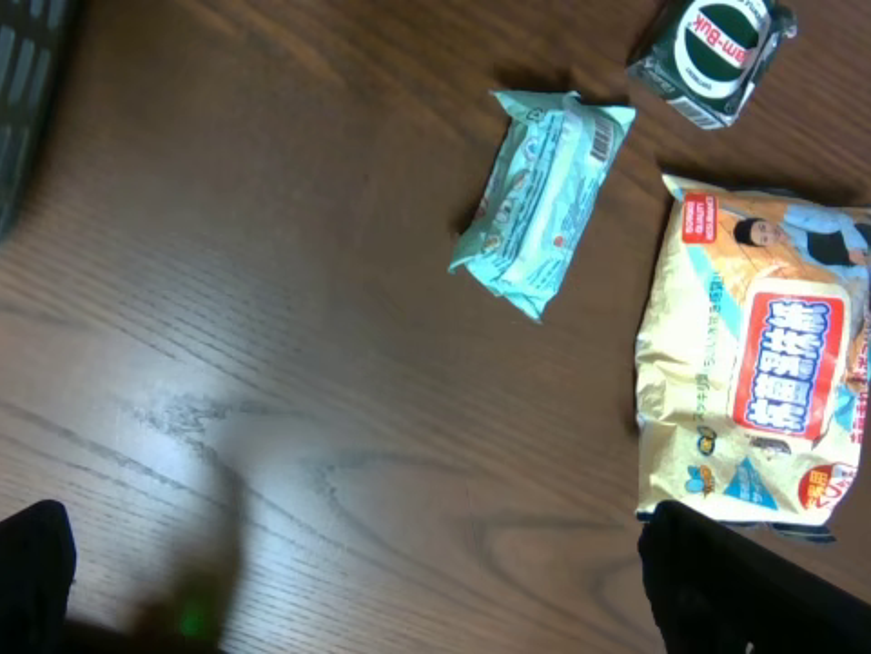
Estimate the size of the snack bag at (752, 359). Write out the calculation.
True size ≈ 18.5 cm
Opposite edges: (736, 521), (770, 196)
Size in pixels = √((770 - 736)² + (521 - 196)²) = 327 px
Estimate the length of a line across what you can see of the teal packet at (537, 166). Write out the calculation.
True size ≈ 11.0 cm
Opposite edges: (484, 285), (570, 93)
Size in pixels = √((570 - 484)² + (285 - 93)²) = 210 px
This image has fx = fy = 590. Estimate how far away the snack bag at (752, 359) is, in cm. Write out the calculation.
Distance = focal length × true size / size in pixels = 590 × 18.5 / 327 = 33.4 cm
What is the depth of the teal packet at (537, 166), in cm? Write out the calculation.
Distance = focal length × true size / size in pixels = 590 × 11.0 / 210 = 30.9 cm
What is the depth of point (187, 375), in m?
0.351
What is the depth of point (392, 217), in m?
0.340
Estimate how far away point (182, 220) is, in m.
0.331
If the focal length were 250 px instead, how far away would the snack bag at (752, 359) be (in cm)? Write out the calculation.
Distance = focal length × true size / size in pixels = 250 × 18.5 / 327 = 14.1 cm
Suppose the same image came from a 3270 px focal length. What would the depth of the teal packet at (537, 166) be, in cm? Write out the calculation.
Distance = focal length × true size / size in pixels = 3270 × 11.0 / 210 = 171.3 cm
